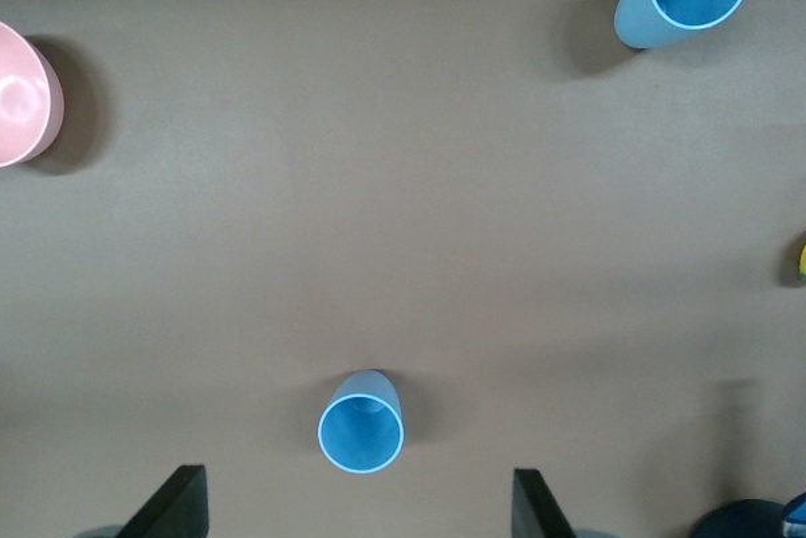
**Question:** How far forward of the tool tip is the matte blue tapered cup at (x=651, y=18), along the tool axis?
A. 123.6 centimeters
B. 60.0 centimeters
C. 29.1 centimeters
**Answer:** C.

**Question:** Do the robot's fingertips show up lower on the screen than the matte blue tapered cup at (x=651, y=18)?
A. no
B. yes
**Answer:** B.

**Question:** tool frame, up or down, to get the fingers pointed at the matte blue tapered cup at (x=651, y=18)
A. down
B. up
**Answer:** B.

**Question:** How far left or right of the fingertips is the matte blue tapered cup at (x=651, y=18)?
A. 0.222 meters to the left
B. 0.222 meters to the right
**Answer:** B.

